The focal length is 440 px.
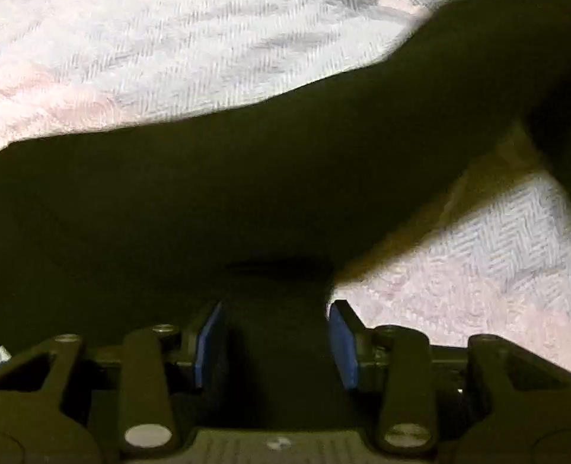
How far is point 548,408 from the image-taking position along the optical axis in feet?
0.213

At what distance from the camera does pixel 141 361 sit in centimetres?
8.7

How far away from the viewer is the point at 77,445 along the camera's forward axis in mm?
59

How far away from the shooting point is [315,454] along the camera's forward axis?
0.062 m

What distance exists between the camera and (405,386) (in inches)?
3.12

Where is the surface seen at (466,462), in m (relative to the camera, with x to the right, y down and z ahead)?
(0.027, 0.035, 0.056)

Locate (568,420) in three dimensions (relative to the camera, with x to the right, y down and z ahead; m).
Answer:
(0.049, 0.033, 0.060)

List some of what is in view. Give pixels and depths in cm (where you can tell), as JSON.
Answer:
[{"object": "bed", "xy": [108, 19]}, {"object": "garment", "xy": [287, 191], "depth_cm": 18.4}]

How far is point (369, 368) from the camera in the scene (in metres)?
0.097

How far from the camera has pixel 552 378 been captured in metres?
0.077

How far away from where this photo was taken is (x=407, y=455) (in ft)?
0.201
